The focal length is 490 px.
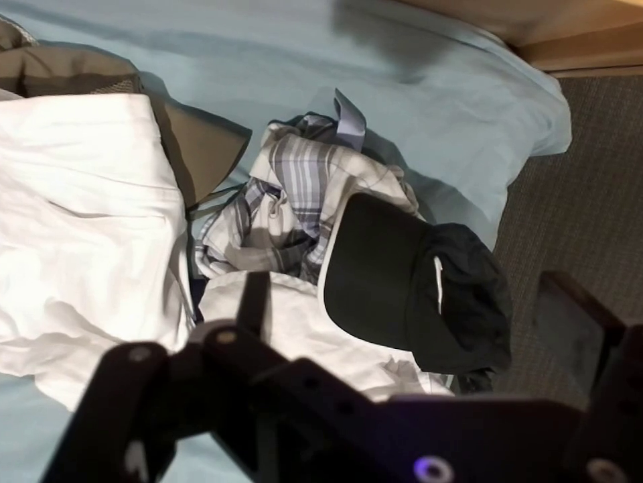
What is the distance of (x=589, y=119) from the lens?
4.167 feet

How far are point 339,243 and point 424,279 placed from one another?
75 millimetres

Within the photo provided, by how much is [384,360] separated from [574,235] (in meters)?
1.126

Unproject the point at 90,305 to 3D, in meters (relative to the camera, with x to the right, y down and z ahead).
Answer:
(-0.237, 0.066, 0.500)

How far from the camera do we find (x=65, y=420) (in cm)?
62.4

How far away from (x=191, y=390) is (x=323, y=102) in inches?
16.81

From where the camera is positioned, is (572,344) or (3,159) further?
(3,159)

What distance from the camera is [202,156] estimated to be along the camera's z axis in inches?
19.59

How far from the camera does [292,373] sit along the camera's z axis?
0.310 feet

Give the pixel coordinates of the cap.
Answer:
[376, 274]

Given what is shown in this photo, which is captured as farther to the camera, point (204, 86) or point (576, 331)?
point (204, 86)

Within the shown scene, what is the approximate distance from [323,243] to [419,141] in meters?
0.167

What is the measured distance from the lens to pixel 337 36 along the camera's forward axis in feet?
1.589

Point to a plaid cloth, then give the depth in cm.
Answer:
[305, 174], 44.8 cm

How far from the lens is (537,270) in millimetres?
1396

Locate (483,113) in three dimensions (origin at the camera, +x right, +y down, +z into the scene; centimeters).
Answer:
(16.9, -13.3, 51.6)

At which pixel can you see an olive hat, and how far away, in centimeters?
(205,147), 49.4 centimeters

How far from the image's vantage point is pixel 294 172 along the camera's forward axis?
1.473 feet

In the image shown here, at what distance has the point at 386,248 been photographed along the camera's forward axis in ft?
1.294

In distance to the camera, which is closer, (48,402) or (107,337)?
(107,337)
